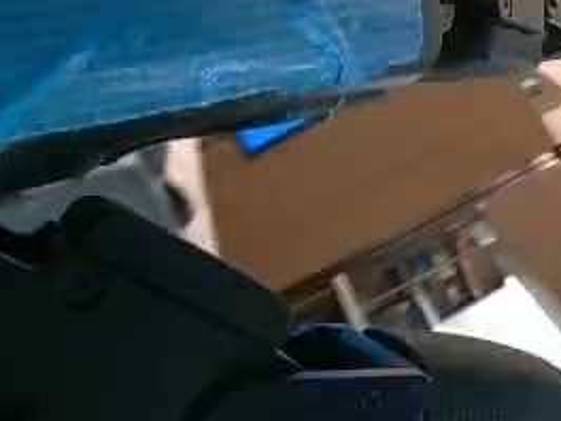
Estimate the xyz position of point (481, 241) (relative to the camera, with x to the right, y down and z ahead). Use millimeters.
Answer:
(854, 131, 3476)

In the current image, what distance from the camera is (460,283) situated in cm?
340.2

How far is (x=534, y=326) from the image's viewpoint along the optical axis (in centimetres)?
313.4

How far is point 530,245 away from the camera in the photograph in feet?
10.33

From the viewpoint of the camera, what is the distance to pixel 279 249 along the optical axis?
3.81 metres

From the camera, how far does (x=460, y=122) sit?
3.98 metres

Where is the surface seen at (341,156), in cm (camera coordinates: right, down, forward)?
(30.2, -26.3, 408.5)

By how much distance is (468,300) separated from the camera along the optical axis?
333.8 centimetres

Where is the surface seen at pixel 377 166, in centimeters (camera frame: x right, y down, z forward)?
(46.2, -20.5, 393.8)

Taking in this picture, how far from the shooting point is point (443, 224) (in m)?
3.58

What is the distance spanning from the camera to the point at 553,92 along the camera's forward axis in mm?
4510

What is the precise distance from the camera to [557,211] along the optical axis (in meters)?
3.23
